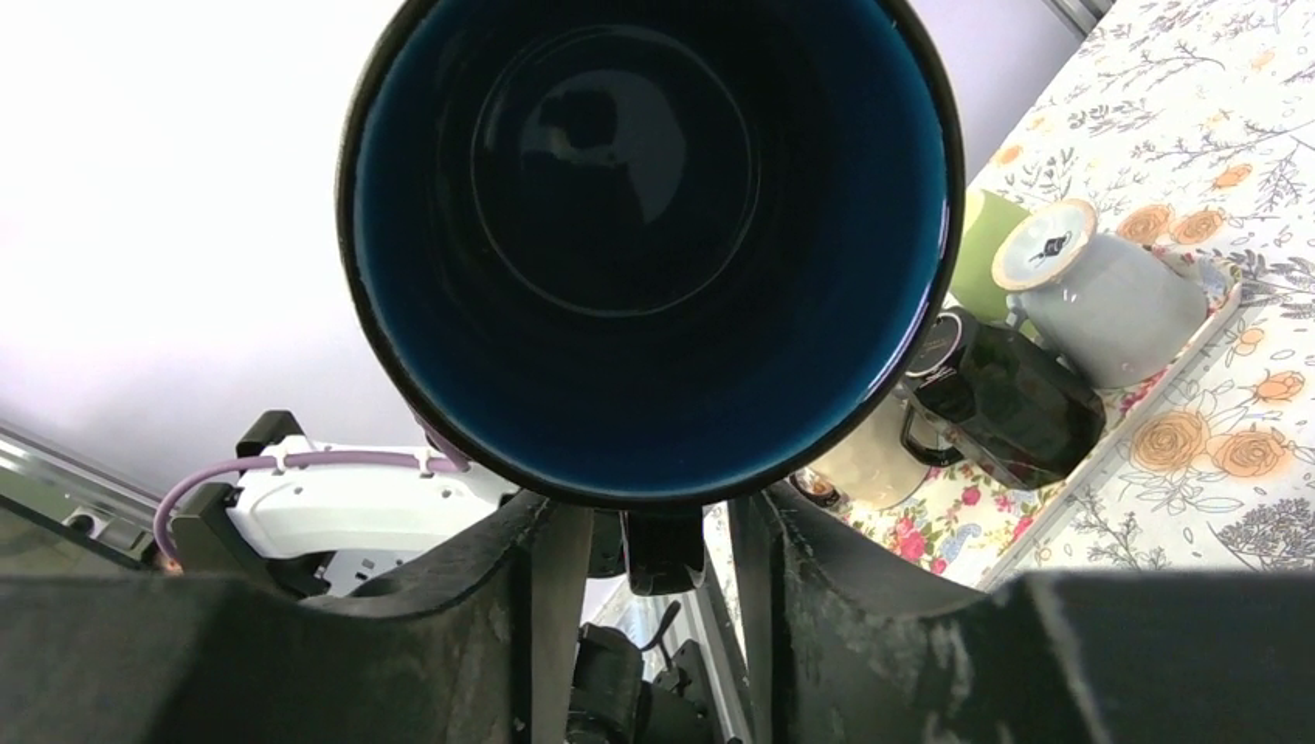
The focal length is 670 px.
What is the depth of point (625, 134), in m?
0.141
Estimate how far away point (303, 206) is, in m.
0.681
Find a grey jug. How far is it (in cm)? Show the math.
Location: (1092, 295)
Edge pixels: (1021, 222), (1173, 357)
Size in the image = √((1173 − 1021)² + (357 − 222)²) = 203 px
Real size ≈ 11.8 cm
Distance from the camera = focal length × real size / size in the image = 670 × 11.8 / 203 = 38.9 cm
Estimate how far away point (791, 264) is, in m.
0.135
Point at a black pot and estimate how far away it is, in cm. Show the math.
Location: (1008, 406)
Edge pixels: (979, 467), (1028, 338)
Size in the image = √((1028 − 979)² + (467 − 338)²) = 138 px
Real size ≈ 8.8 cm
Distance from the camera = focal length × real size / size in the image = 670 × 8.8 / 138 = 42.7 cm
